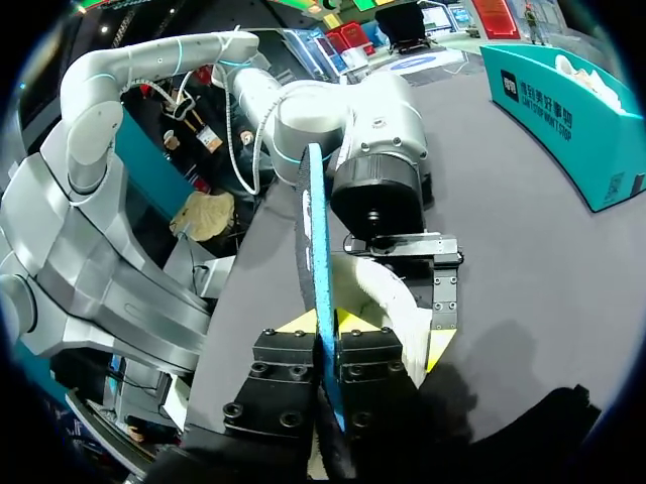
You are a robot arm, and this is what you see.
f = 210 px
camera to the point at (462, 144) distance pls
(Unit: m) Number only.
0.289
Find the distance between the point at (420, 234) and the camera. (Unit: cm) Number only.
16.6
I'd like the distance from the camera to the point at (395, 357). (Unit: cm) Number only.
7.2
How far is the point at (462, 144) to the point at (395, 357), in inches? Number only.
14.1
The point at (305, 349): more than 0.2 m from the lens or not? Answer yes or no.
no
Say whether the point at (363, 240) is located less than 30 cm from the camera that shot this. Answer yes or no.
yes
